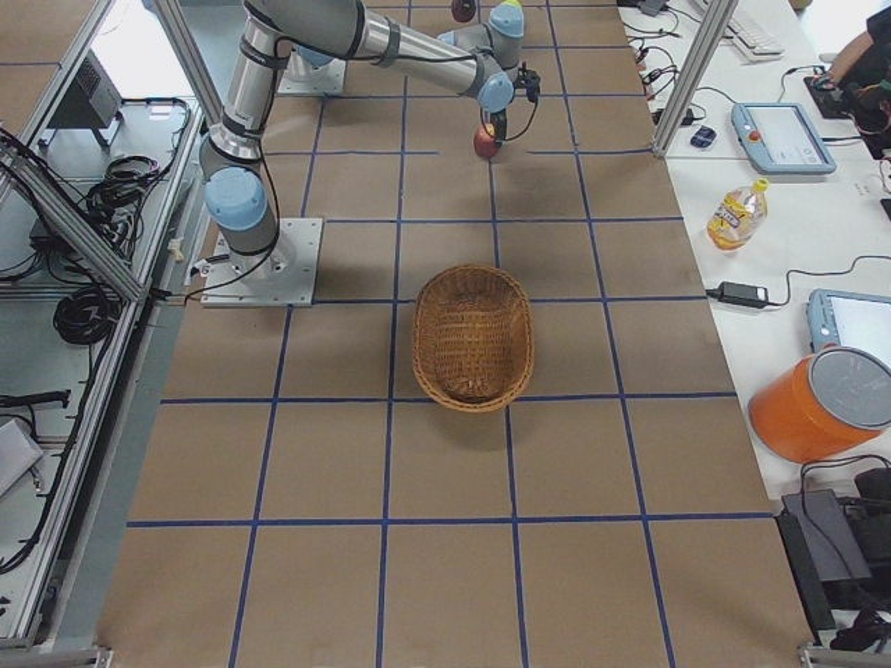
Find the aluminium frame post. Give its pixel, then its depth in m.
(705, 50), 1.138 m
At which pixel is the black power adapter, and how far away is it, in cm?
(749, 295), 125.4 cm
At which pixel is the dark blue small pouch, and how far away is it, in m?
(702, 139), 1.519 m
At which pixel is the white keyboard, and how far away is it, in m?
(756, 49), 1.709 m
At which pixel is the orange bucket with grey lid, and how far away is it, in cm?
(820, 405), 91.9 cm
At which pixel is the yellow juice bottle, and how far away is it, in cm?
(742, 210), 124.8 cm
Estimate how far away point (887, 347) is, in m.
1.169
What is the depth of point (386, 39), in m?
0.870
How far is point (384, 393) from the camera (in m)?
1.066
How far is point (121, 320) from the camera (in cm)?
191.9
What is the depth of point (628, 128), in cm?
146.0
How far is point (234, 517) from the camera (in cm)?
94.9
